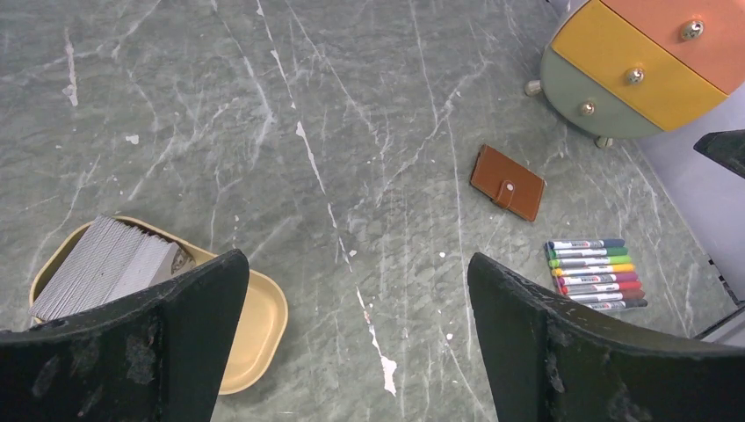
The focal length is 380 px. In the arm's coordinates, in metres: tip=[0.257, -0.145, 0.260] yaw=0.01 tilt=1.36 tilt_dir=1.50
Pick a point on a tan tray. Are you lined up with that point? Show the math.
Tan tray: at (255, 325)
Where the gripper would land if lowered vertically: (284, 335)
Error right in the picture ≈ -0.025 m
Error up in the picture ≈ 0.012 m
Picture right, in the arm's axes = (cos(yaw), sin(yaw)) = (cos(0.01), sin(0.01)) = (1.000, 0.010)
Picture up, in the arm's axes = (-sin(yaw), cos(yaw)) = (-0.010, 1.000)
Move = error right × picture right + error up × picture up = -0.025 × (1.000, 0.010) + 0.012 × (-0.010, 1.000) = (-0.025, 0.012) m
Target = tip + move = (0.257, -0.145) + (-0.025, 0.012) = (0.232, -0.133) m
Distance to move = √((-0.025)² + 0.012²) = 0.028 m
Lined up (within 0.02 m)? 0.028 ≥ 0.02, so no
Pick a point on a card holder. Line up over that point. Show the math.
Card holder: at (507, 182)
Where the gripper would land if lowered vertically: (284, 335)
Error right in the picture ≈ 0.278 m
Error up in the picture ≈ 0.218 m
Picture right, in the arm's axes = (cos(yaw), sin(yaw)) = (cos(0.01), sin(0.01)) = (1.000, 0.010)
Picture up, in the arm's axes = (-sin(yaw), cos(yaw)) = (-0.010, 1.000)
Move = error right × picture right + error up × picture up = 0.278 × (1.000, 0.010) + 0.218 × (-0.010, 1.000) = (0.276, 0.221) m
Target = tip + move = (0.257, -0.145) + (0.276, 0.221) = (0.533, 0.076) m
Distance to move = √(0.276² + 0.221²) = 0.354 m
Already lined up (within 0.02 m)? 0.354 ≥ 0.02, so no
